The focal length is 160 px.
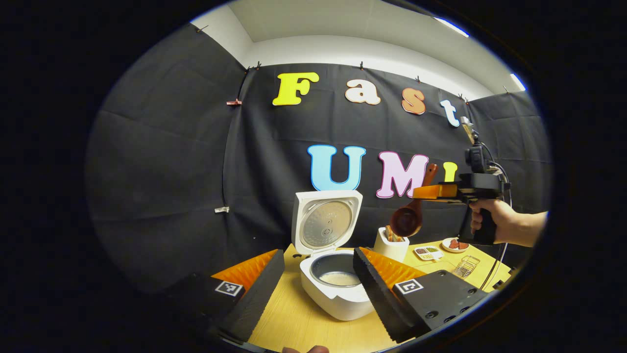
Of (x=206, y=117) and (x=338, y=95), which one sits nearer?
(x=206, y=117)

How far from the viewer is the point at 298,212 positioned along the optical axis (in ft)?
1.352

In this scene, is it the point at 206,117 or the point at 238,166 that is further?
the point at 238,166

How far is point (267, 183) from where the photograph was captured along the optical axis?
2.814ft

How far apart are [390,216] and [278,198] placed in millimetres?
663

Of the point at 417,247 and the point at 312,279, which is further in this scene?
the point at 417,247

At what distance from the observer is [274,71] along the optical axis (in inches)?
33.43

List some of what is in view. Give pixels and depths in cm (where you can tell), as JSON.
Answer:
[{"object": "wooden spoon", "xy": [406, 218]}, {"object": "rice cooker", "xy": [337, 274], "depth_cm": 47.0}, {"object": "bench", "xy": [303, 324]}, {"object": "chopstick holder", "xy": [392, 244], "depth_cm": 53.9}]

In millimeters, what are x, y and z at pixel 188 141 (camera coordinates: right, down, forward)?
(-593, -195, 542)

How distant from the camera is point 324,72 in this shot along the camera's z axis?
0.841 meters

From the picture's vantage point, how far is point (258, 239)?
0.864 m

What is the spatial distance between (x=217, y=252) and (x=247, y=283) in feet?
3.037

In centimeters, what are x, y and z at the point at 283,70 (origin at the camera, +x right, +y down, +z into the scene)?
(-21.8, -86.2, 84.6)

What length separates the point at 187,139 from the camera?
536mm

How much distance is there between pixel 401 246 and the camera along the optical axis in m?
0.521

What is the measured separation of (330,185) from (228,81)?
0.994 meters

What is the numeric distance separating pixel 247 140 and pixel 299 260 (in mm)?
804

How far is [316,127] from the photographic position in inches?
33.42
